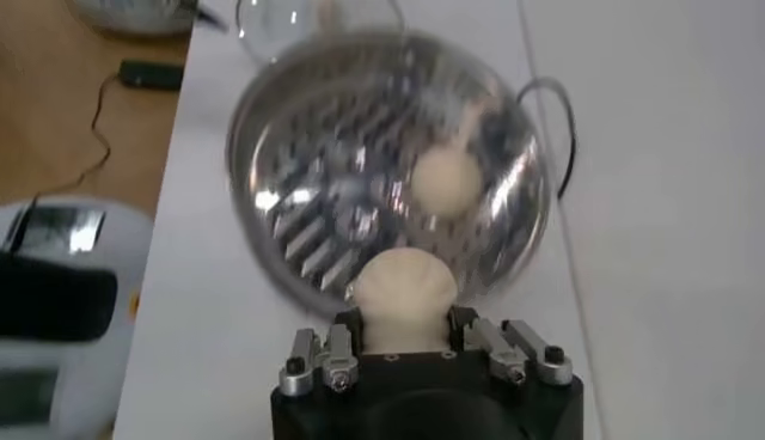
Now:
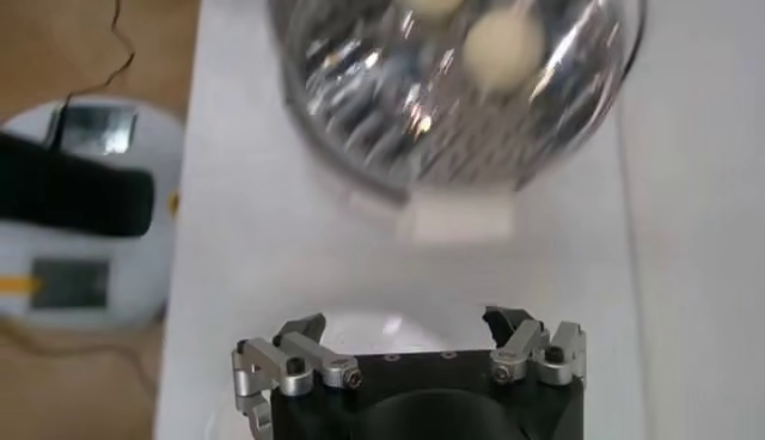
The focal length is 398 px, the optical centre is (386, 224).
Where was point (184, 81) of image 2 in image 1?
[158, 177]
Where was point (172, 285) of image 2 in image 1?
[120, 412]
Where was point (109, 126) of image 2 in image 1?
[76, 224]
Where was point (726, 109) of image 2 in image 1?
[656, 213]
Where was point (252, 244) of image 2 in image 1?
[210, 363]
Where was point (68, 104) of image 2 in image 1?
[35, 205]
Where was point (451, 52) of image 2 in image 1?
[399, 183]
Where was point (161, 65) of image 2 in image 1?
[136, 162]
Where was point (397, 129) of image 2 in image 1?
[351, 254]
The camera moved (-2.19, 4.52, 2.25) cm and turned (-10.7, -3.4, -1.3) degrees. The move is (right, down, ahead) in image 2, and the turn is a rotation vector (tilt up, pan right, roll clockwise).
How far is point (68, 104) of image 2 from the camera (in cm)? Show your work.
Same point in image 1: (35, 205)
Lens distortion: small
Corrected for the turn = (35, 205) rotated by (10.7, 3.4, 1.3) degrees = (67, 124)
Disparity in y = 124 - 104 = 20 px
Pixels from centre = 124 - 224 = -100 px
Depth = (focal length * move down - pixels from centre * move ahead) / disparity = (398 * 4.52 - (-100) * 2.25) / 20 = (1798.96 - (-225)) / 20 = 2023.96 / 20 = 101.2 cm
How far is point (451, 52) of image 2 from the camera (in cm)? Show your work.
Same point in image 1: (399, 183)
Lens distortion: small
Corrected for the turn = (399, 183) rotated by (10.7, 3.4, 1.3) degrees = (426, 106)
Disparity in y = 106 - 52 = 54 px
Pixels from centre = 106 - 224 = -118 px
Depth = (focal length * move down - pixels from centre * move ahead) / disparity = (398 * 4.52 - (-118) * 2.25) / 54 = (1798.96 - (-265.5)) / 54 = 2064.46 / 54 = 38.2 cm
